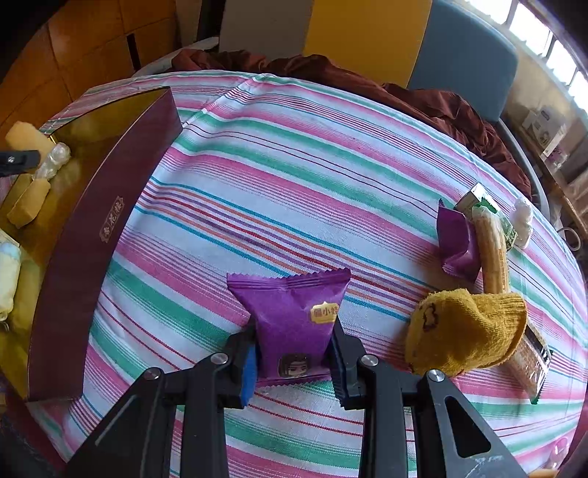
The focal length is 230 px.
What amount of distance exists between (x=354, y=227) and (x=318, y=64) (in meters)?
0.291

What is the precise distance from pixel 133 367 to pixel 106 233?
0.303ft

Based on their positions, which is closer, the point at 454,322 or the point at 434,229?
the point at 454,322

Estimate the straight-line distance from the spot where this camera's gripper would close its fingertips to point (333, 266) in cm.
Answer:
4.2

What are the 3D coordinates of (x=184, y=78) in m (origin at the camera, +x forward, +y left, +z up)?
(0.268, 0.189, 0.311)

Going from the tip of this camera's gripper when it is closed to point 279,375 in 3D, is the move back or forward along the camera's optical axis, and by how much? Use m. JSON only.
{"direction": "back", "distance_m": 0.036}

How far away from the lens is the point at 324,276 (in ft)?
0.310

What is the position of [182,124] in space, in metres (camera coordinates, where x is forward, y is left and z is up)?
(0.187, 0.116, 0.139)

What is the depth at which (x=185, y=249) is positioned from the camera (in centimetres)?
13.7

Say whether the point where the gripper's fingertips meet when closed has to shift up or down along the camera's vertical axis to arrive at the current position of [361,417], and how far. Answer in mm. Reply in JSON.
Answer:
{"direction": "down", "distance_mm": 58}

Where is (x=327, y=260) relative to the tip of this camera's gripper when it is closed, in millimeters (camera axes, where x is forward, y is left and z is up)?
(15, -21, 34)

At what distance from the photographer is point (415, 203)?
0.176 meters

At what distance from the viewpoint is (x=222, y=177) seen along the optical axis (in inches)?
6.50

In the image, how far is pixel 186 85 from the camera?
0.829ft

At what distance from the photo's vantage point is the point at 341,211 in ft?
0.532

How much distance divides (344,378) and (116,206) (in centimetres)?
17.6

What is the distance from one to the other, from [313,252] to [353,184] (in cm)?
7.4

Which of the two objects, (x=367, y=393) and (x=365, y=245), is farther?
(x=365, y=245)

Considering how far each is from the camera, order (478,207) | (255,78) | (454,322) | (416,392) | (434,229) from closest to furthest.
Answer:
(416,392) → (454,322) → (478,207) → (434,229) → (255,78)

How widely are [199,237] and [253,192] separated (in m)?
0.052

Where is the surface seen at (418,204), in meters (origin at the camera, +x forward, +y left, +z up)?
(0.176, -0.112, 0.047)

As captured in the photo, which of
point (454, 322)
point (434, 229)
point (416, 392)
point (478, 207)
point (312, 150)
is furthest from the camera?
point (312, 150)

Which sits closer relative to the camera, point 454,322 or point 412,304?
point 454,322

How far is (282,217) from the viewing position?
155 millimetres

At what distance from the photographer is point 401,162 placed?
0.649 ft

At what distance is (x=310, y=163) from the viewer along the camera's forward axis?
181mm

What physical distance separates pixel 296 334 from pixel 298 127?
7.86 inches
